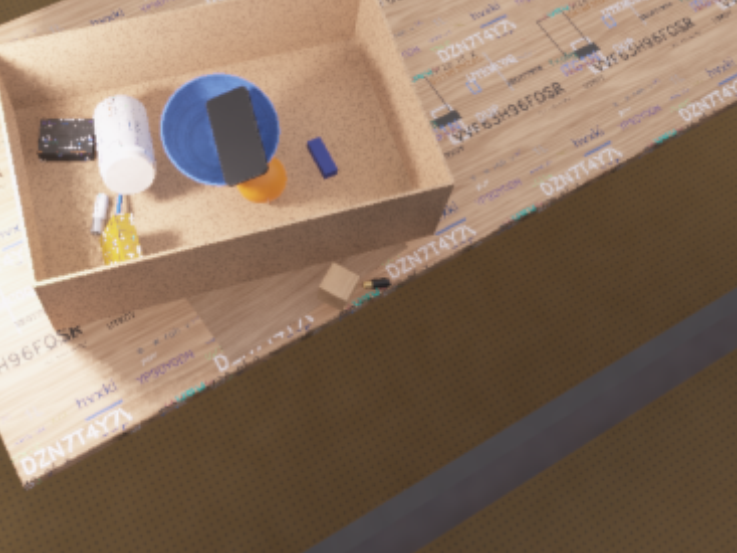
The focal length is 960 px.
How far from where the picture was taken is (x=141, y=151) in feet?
4.583

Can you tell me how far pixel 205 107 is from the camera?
145.8cm

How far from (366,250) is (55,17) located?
0.686m

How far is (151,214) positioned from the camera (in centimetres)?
148.0

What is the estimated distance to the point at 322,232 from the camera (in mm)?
1378

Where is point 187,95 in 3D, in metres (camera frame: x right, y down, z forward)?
(-0.276, -0.276, 1.431)

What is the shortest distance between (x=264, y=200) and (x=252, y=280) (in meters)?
0.126

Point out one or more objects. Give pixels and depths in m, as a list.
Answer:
- block (338, 286): 1.424 m
- jar (125, 145): 1.386 m
- box (67, 139): 1.482 m

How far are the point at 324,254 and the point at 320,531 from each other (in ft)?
2.888

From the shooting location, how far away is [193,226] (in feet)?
4.857

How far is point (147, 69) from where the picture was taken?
154.3 cm

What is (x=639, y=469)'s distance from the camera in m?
2.259

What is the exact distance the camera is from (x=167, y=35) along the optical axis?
1.480m

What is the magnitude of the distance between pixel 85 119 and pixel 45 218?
174 millimetres

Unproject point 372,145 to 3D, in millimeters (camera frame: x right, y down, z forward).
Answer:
(5, -217, 1577)
